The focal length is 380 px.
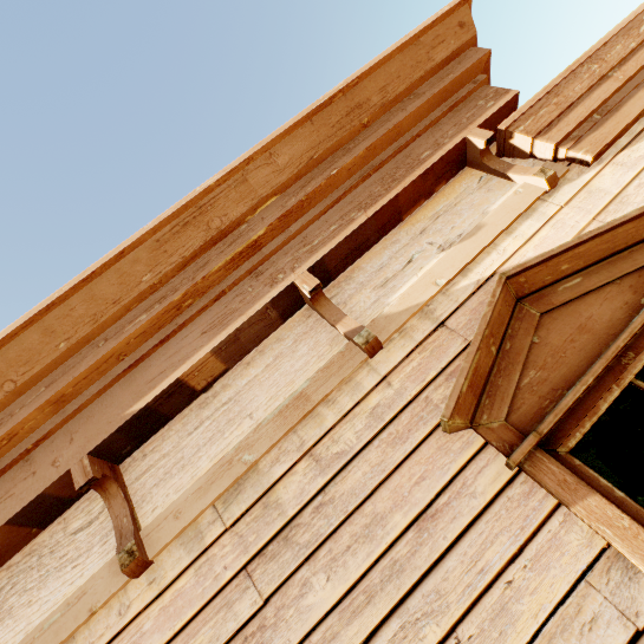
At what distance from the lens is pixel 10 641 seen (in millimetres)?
1677

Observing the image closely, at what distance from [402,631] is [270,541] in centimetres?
57

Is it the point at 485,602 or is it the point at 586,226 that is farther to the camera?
the point at 586,226

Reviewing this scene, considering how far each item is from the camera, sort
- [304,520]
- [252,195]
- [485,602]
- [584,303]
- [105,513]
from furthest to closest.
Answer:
[252,195]
[105,513]
[584,303]
[304,520]
[485,602]

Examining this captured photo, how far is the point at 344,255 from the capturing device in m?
2.19

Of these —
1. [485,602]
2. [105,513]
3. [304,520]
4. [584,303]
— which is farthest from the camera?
[105,513]

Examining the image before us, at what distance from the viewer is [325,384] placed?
186 centimetres

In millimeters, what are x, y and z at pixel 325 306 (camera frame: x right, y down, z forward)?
(19, -88, 2084)

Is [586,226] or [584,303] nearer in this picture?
[584,303]

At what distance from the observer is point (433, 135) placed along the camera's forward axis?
7.80 ft

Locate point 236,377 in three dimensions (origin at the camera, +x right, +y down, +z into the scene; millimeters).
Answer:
(-466, 301, 2078)

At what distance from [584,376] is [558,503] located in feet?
1.63

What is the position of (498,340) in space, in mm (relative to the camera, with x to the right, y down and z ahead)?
(786, 82, 1694)

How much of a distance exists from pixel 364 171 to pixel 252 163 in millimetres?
685

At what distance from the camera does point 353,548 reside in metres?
1.47

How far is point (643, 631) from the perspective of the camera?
1136 millimetres

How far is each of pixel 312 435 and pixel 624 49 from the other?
121 inches

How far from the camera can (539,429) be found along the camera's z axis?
4.77 feet

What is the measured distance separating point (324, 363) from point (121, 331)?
1096mm

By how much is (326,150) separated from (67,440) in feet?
6.99

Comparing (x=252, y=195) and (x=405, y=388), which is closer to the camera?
(x=405, y=388)

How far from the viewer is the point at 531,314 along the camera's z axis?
68.3 inches

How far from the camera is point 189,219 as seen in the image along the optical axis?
2140 mm
